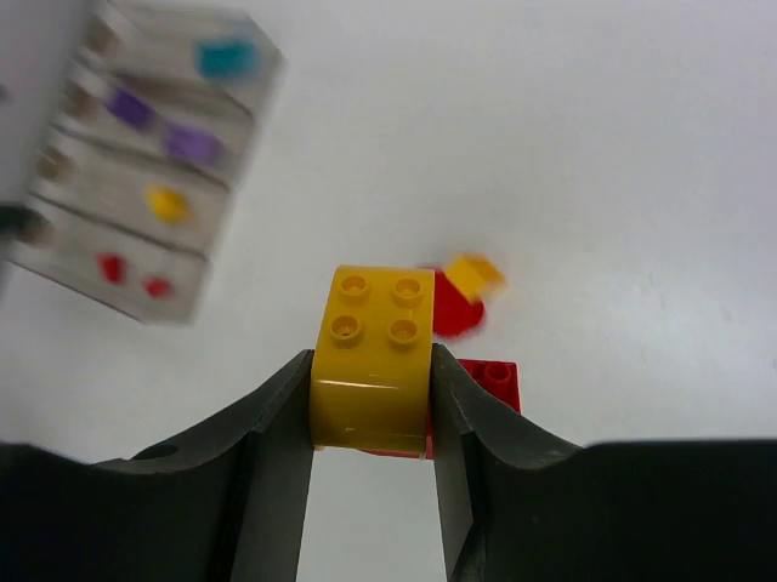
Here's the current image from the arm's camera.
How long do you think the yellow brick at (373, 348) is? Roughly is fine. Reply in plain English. The span of the yellow brick at (373, 348) along its longest direction is 5 cm.
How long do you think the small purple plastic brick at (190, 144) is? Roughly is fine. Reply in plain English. The span of the small purple plastic brick at (190, 144) along its longest direction is 5 cm.
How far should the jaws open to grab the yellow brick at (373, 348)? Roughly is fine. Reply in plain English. Width-wise, the yellow brick at (373, 348) comes in at 3 cm.
